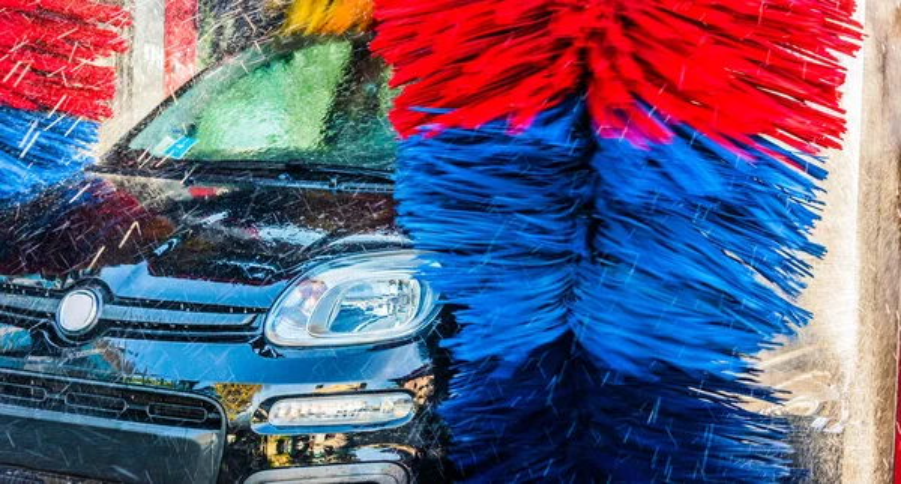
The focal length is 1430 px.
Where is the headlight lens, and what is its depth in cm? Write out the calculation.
Position in the image: (353, 302)
Edge pixels: (266, 322), (428, 286)
Apparent span = sqrt((428 - 266)**2 + (322 - 286)**2) = 166 px
True span ~ 38.5 cm
Distance = focal length * true span / apparent span = 1430 * 38.5 / 166 = 331.7 cm
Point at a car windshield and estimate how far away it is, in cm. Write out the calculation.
Position in the image: (281, 110)
Edge pixels: (128, 143), (392, 95)
Apparent span = sqrt((392 - 128)**2 + (143 - 95)**2) = 268 px
True span ~ 66.0 cm
Distance = focal length * true span / apparent span = 1430 * 66.0 / 268 = 352.2 cm
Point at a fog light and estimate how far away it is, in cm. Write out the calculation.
Position in the image: (343, 411)
Edge pixels: (269, 414), (412, 408)
Apparent span = sqrt((412 - 269)**2 + (414 - 408)**2) = 143 px
True span ~ 32.9 cm
Distance = focal length * true span / apparent span = 1430 * 32.9 / 143 = 329.0 cm
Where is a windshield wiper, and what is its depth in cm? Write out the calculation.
Position in the image: (295, 169)
Edge pixels: (194, 163), (392, 173)
Apparent span = sqrt((392 - 194)**2 + (173 - 163)**2) = 198 px
True span ~ 48.3 cm
Distance = focal length * true span / apparent span = 1430 * 48.3 / 198 = 348.8 cm
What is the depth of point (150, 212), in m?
3.594
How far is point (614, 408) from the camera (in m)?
3.229
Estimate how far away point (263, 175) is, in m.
3.515
